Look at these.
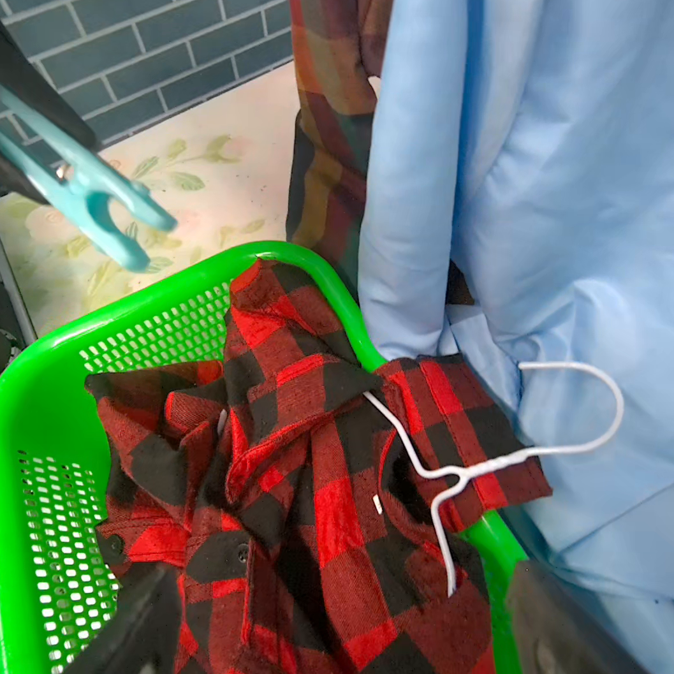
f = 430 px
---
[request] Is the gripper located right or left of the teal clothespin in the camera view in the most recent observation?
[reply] right
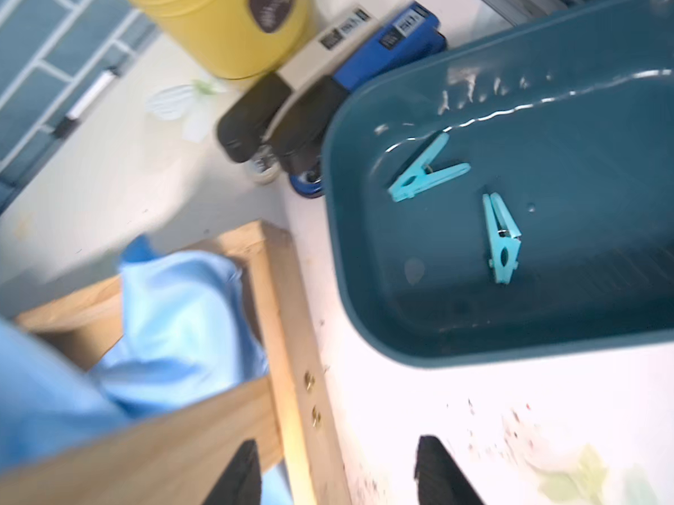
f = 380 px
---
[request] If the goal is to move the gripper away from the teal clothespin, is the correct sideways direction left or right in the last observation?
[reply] left
